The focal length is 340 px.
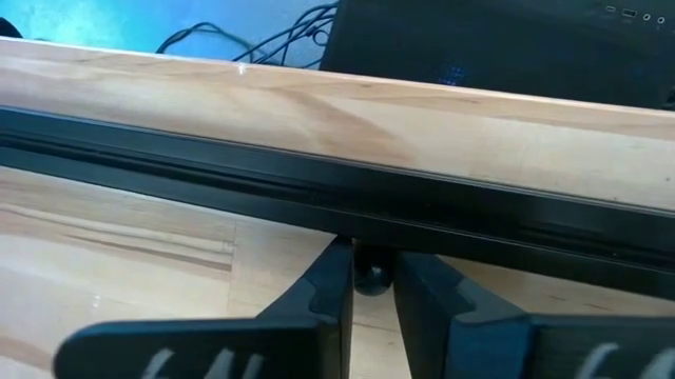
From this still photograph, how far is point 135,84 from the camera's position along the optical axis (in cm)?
10.9

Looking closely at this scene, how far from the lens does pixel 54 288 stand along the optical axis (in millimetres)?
135

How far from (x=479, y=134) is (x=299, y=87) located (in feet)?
0.164

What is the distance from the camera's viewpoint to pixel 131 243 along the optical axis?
124 mm

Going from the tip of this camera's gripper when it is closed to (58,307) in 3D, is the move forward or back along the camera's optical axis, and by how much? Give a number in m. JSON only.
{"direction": "forward", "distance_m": 0.027}

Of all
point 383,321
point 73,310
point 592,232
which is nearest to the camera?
point 592,232

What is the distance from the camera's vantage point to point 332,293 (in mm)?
67

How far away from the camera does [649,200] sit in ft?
0.271

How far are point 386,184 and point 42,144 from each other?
12.0cm

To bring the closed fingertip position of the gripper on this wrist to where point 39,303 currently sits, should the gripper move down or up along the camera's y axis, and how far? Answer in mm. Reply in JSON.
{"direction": "down", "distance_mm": 27}

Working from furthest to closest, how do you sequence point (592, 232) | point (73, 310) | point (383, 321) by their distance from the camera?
point (73, 310)
point (383, 321)
point (592, 232)

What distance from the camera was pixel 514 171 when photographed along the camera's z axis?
87 millimetres

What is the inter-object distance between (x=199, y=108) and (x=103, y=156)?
0.039m

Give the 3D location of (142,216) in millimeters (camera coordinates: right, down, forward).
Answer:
(-72, 9, 122)

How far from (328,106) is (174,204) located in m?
0.066

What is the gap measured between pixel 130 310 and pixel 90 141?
64 millimetres

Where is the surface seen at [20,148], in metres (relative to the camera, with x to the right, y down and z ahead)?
(-0.114, -0.015, 0.120)

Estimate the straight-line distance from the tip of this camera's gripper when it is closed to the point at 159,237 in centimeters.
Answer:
7.7

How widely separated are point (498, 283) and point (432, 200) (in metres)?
0.032

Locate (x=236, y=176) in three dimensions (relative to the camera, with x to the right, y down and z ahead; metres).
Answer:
(-0.032, -0.004, 0.103)

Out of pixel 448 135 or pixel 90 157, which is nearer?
pixel 448 135

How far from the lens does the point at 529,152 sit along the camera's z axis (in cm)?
8.5

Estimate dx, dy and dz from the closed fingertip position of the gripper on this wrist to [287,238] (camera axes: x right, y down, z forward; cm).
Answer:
(-2.9, -0.3, 0.3)

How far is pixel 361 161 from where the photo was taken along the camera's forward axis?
9.5 centimetres

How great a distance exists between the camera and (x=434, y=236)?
0.091 m

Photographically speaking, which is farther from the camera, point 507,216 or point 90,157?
point 90,157

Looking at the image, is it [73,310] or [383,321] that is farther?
[73,310]
